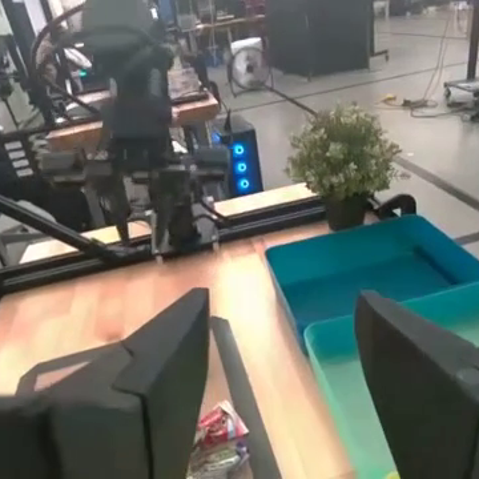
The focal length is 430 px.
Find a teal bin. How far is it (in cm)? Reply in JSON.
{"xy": [393, 257], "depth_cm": 68.6}
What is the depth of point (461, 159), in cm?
302.6
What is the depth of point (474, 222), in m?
2.265
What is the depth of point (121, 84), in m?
0.419
